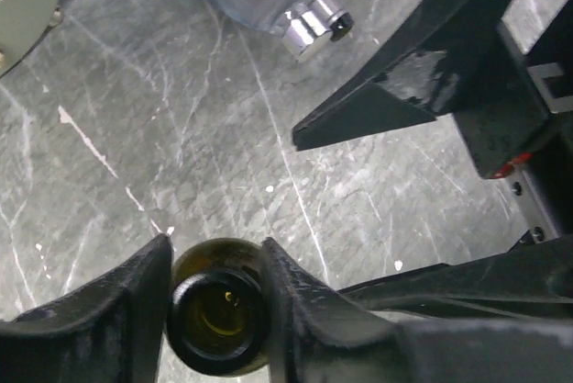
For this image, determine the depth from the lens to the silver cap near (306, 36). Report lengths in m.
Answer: 0.290 meters.
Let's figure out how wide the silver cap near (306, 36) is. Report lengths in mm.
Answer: 31 millimeters.
